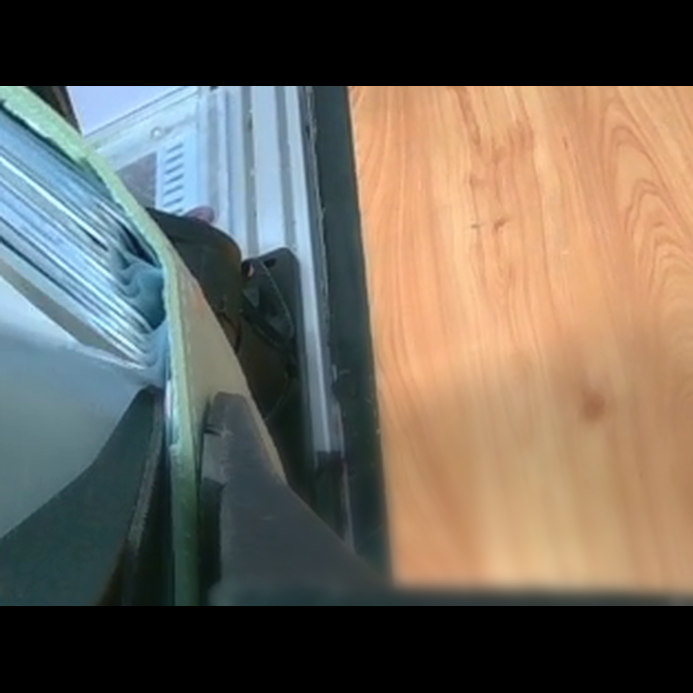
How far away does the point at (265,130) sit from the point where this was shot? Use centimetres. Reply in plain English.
Close to 70.6 cm.

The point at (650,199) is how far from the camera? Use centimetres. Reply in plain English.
Maybe 53.0 cm.

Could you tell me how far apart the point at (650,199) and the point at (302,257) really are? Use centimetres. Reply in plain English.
They're about 21.8 cm apart.

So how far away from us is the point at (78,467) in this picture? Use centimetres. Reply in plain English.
Around 63.5 cm.

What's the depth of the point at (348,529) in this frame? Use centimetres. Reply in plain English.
I'd estimate 53.5 cm.

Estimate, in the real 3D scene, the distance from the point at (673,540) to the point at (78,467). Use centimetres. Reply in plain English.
~37.6 cm

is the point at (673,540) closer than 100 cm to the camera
yes

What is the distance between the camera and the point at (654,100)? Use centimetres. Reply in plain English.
It's 55.8 cm away.

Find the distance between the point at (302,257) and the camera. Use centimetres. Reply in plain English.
Approximately 63.1 cm.

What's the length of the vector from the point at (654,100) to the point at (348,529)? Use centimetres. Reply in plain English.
Somewhere around 29.8 cm.

